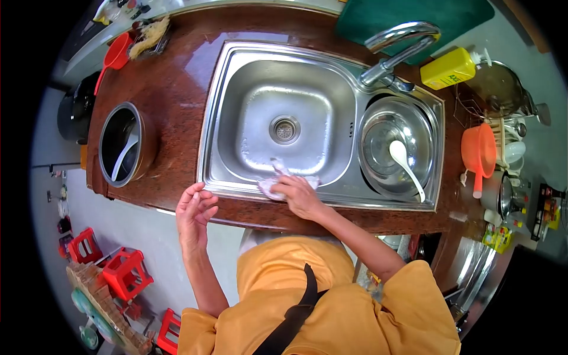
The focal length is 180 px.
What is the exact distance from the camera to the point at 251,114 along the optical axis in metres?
0.59

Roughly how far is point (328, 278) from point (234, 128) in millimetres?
518

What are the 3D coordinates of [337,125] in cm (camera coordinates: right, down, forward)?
(10.4, -18.5, 60.0)

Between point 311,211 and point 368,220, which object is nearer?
point 311,211

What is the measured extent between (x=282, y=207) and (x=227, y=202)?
0.453 feet

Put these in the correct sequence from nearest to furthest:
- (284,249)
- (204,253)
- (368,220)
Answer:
(204,253) < (284,249) < (368,220)

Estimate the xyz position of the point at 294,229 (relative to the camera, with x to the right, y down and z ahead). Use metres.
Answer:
(-0.031, 0.131, 0.462)

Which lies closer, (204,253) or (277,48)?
(204,253)

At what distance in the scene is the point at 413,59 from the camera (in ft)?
1.36

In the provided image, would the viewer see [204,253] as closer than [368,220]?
Yes

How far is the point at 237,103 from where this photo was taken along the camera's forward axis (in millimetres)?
539

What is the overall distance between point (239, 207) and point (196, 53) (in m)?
0.46

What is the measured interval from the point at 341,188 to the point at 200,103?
43.3cm

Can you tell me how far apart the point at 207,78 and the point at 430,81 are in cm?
66.9

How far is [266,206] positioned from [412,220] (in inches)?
17.85

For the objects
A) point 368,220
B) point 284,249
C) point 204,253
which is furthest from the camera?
point 368,220

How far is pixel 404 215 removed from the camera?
50.1 cm

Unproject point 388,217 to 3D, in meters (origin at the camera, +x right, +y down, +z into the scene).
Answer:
(0.241, 0.112, 0.489)

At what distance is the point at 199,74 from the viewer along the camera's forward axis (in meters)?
0.36

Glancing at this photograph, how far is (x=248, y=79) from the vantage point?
49.9cm

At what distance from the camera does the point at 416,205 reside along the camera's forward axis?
0.53m

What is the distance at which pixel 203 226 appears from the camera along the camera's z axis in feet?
0.98

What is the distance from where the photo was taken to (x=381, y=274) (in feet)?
1.02
